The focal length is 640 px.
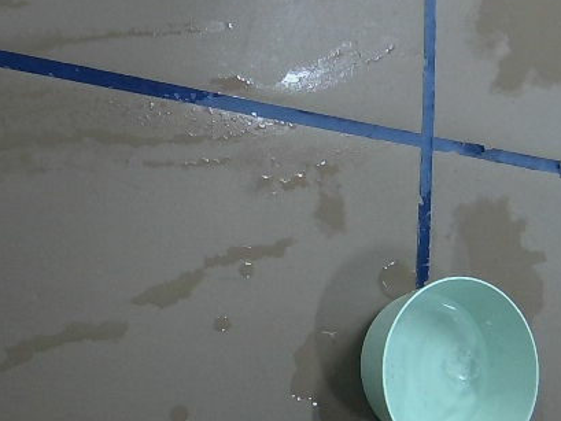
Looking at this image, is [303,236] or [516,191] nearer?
[303,236]

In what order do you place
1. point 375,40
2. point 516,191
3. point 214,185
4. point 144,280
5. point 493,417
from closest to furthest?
1. point 144,280
2. point 214,185
3. point 493,417
4. point 375,40
5. point 516,191

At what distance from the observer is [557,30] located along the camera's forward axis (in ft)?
1.78

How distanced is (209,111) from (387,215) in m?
0.14

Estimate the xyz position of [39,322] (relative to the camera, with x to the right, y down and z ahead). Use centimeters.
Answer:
(-13.6, 6.3, 34.7)

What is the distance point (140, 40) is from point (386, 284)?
0.753 feet

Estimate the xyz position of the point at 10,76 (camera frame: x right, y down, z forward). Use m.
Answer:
(-0.155, -0.078, 0.357)

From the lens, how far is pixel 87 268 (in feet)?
1.19

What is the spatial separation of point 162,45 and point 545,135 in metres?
0.31

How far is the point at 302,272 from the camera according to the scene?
42.1 centimetres

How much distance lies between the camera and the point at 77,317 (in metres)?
0.36

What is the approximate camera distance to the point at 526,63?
20.61 inches

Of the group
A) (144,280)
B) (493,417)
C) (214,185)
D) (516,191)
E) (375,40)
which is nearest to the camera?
(144,280)

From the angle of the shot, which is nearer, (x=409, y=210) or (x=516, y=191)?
(x=409, y=210)

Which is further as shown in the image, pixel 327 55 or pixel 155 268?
pixel 327 55

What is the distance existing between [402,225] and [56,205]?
236mm

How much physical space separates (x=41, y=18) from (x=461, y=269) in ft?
1.08

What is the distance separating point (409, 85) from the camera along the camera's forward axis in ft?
1.56

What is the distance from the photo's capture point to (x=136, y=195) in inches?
14.95

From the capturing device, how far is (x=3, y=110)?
35.3cm

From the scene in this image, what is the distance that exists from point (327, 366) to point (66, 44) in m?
0.26

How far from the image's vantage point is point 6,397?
33.5 centimetres

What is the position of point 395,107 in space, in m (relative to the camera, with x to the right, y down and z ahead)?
(0.081, -0.073, 0.467)
